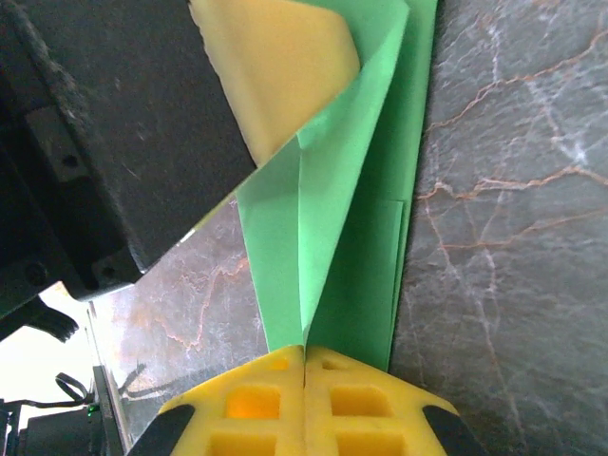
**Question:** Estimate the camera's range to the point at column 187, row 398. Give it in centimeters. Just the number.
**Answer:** 6.7

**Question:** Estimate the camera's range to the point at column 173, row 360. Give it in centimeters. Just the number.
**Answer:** 22.1

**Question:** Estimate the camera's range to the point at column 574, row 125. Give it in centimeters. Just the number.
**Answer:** 6.0

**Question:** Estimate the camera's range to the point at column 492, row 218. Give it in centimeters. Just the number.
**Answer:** 7.0

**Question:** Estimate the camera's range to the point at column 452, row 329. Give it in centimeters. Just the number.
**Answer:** 7.5

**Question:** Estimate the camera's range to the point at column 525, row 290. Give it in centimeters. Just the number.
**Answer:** 6.4

